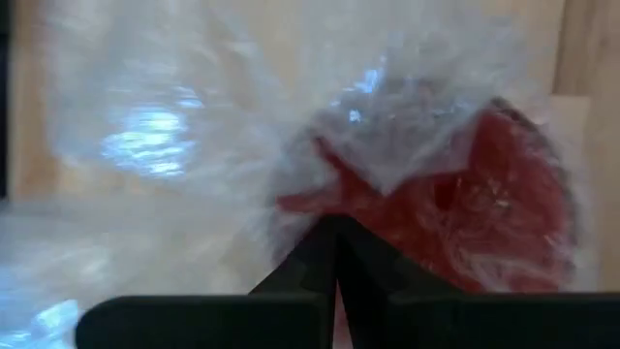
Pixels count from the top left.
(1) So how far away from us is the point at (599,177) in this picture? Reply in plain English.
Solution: The point at (599,177) appears at a camera distance of 6.7 inches.
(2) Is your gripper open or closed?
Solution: It's hard to be sure from this blurry view, but the dark gripper parts look close together, as if closed.
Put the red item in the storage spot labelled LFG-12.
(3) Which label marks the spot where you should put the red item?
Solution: LFG-12
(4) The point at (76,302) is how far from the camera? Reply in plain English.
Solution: Relative to the camera, the point at (76,302) sits at a depth of 9.9 inches.
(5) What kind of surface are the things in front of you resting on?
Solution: They are on a light brown surface that looks like wood.
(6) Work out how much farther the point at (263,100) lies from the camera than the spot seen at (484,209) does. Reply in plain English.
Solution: From the viewpoint, the point at (263,100) is farther than the spot seen at (484,209) by approximately 1.2 inches.
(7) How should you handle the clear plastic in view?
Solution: Grip it gently and lift it slowly, because it looks thin and could tear or snag.
